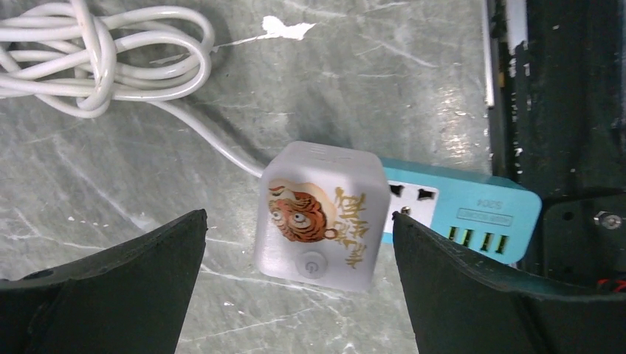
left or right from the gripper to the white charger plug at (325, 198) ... right
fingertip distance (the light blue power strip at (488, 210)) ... 12 cm
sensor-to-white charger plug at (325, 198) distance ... 13 cm
